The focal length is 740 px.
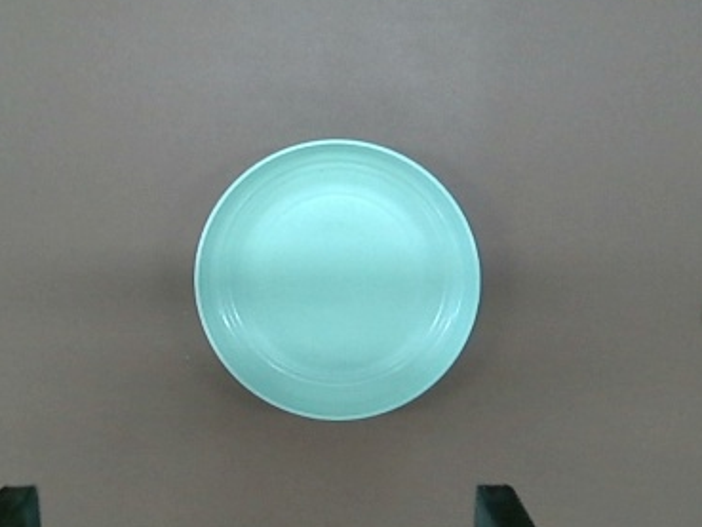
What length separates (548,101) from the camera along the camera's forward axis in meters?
0.518

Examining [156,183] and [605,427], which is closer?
[156,183]

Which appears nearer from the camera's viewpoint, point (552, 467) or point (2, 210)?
point (2, 210)

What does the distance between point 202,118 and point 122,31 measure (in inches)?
3.29

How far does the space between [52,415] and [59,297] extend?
0.092 m

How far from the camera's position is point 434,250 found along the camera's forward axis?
1.721 feet

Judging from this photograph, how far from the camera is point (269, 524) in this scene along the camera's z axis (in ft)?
1.866

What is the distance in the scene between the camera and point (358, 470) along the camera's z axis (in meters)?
0.563

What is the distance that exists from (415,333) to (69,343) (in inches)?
10.10

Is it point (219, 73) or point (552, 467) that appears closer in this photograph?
point (219, 73)

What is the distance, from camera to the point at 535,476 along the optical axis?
0.565 metres

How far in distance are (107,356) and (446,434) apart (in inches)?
10.18

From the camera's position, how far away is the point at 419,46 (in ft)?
1.674

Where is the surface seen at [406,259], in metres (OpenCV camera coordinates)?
(0.039, -0.003, 0.530)

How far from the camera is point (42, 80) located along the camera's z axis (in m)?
0.509

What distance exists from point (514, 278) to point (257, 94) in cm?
22.6

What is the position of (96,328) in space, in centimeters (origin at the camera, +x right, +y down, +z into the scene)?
(-19.0, 4.8, 54.1)

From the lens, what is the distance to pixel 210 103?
514 mm

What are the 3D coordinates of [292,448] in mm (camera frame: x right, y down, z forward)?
(-45, 138, 559)

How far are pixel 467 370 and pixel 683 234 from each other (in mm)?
181

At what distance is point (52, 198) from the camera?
52.4cm
